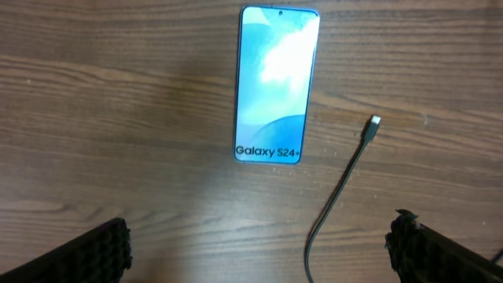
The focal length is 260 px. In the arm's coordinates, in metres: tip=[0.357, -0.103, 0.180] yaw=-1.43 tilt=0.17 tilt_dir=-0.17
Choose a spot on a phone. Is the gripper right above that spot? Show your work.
Phone: at (278, 30)
Spot straight below the gripper: (242, 123)
Gap right in the image ≈ 0.034 m
Gap up in the image ≈ 0.093 m
Image right, in the arm's axes = (cos(yaw), sin(yaw)) = (cos(-1.43), sin(-1.43)) = (0.140, -0.990)
Image up, in the arm's axes = (-sin(yaw), cos(yaw)) = (0.990, 0.140)
Move = gap right * image right + gap up * image up = 0.034 * (0.140, -0.990) + 0.093 * (0.990, 0.140) = (0.097, -0.021) m
Target = tip + move = (0.357, -0.103) + (0.097, -0.021) = (0.454, -0.124) m
Distance to move = sqrt(0.097^2 + (-0.021)^2) = 0.099 m
Lined up (within 0.02 m)? 0.099 >= 0.02, so no
